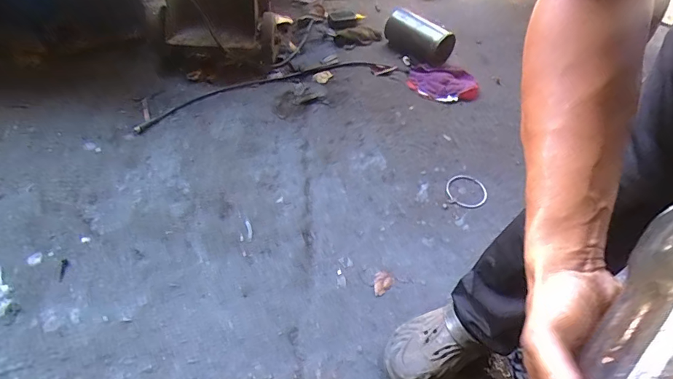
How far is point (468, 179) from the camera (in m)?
1.046
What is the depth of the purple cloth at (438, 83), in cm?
131.4
